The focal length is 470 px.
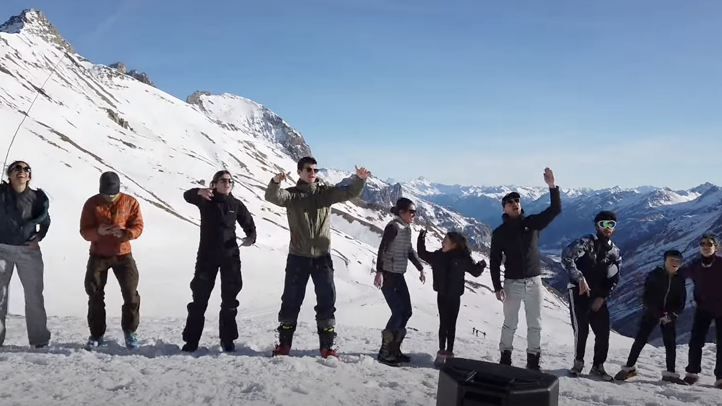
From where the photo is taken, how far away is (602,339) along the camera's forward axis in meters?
8.02

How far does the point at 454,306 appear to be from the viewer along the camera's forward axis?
820 cm

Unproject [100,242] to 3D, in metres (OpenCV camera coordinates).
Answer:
(-4.13, 0.62, 7.44)

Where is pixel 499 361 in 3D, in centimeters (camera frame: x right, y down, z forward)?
(261, 298, 884)

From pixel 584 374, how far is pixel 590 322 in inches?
36.6

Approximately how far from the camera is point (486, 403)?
3.45 meters

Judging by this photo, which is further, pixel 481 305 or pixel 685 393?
pixel 481 305

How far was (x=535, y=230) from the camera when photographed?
7.94 meters

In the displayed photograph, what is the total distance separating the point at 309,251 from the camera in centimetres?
756

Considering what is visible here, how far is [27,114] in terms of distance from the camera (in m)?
10.5

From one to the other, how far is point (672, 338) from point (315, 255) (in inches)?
251

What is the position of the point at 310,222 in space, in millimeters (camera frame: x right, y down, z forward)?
(-823, 316, 7609)

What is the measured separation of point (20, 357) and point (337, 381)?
4.62 m

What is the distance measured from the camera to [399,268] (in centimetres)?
814

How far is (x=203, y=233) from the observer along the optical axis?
7770mm

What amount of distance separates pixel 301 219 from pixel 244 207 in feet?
3.79

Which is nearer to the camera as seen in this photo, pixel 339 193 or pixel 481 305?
pixel 339 193

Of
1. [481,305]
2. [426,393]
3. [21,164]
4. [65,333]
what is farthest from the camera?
[481,305]

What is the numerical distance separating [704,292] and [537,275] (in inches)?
125

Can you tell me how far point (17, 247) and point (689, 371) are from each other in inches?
450

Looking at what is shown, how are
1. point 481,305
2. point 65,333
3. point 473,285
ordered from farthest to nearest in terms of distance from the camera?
point 473,285 > point 481,305 > point 65,333

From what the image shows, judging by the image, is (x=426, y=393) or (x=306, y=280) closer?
(x=426, y=393)

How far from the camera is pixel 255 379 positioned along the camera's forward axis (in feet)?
20.4
